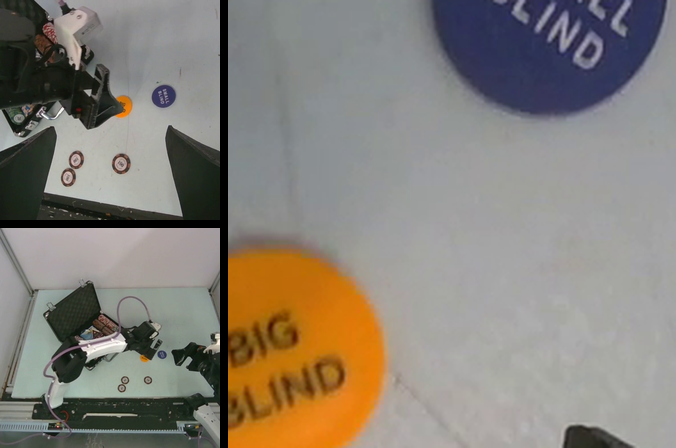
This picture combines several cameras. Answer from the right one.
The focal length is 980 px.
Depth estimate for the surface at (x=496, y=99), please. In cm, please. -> 20.8 centimetres
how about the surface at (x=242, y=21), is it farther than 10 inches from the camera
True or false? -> False
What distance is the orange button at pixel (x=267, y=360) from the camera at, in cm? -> 20.0 centimetres
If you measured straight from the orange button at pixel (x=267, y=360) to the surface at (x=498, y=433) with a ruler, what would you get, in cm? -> 5.5 centimetres
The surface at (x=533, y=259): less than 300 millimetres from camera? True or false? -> True
